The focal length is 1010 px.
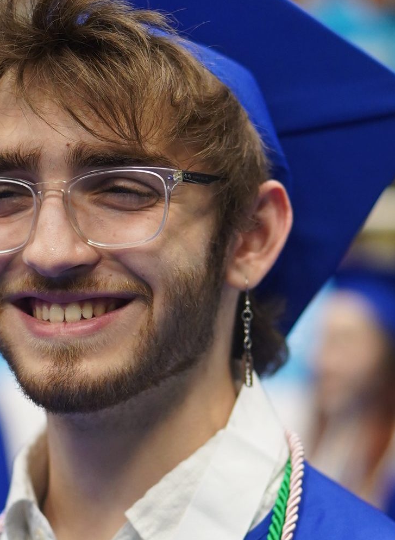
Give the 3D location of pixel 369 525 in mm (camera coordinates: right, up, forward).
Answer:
(255, -379, 1499)

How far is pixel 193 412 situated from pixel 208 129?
17.6 inches

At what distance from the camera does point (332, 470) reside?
416 cm

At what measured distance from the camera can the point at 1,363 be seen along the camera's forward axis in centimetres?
534

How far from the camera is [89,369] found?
4.74 feet

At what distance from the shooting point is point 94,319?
1468 mm

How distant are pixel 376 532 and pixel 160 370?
39 cm

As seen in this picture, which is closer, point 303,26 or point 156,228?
point 156,228

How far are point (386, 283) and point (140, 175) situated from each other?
3.69 metres

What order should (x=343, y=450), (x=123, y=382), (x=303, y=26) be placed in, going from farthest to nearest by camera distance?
(x=343, y=450), (x=303, y=26), (x=123, y=382)

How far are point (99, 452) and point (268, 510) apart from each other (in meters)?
0.28

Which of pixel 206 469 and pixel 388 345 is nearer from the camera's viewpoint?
pixel 206 469

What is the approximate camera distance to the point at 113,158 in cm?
148

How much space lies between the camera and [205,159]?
1.57 metres

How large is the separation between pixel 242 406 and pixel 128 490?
22 cm

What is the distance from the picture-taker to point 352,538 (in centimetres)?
147

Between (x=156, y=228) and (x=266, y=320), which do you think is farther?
(x=266, y=320)

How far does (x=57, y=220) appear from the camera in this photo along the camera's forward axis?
146 cm

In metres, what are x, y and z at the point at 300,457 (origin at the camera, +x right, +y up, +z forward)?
(0.16, -0.30, 1.60)

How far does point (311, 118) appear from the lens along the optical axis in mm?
1815

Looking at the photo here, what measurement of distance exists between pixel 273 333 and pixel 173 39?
1.84 ft

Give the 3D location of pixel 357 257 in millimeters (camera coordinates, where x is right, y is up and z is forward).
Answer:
(824, 63, 5203)

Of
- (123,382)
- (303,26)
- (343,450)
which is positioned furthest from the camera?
(343,450)
